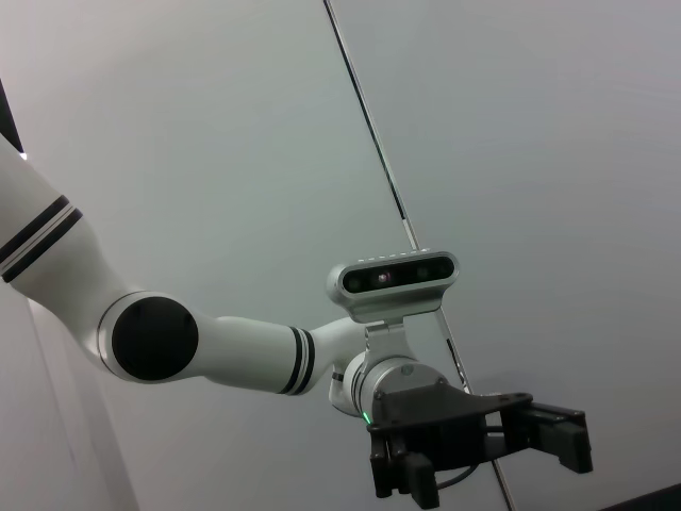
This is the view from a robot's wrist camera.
### What is the direct line distance between pixel x=108, y=232 and pixel x=98, y=105?
(a) 26.4 centimetres (b) 13.5 centimetres
(b) 13.5 centimetres

### Work out which of pixel x=98, y=105 and pixel x=81, y=315 is closer to the camera.
(a) pixel x=98, y=105 (b) pixel x=81, y=315
(b) pixel x=81, y=315

### What depth would a depth sensor at the camera report for pixel x=168, y=481?
(a) 35.9 centimetres (b) 65.4 centimetres
(b) 65.4 centimetres

### Determine whether pixel x=527, y=481 is located at a distance greater than 86 centimetres from the camera.
(a) Yes (b) No
(b) No

### Pixel x=203, y=99 is how far from the camera?
(a) 233.2 centimetres (b) 125.5 centimetres (c) 67.6 centimetres (d) 36.4 centimetres
(c) 67.6 centimetres

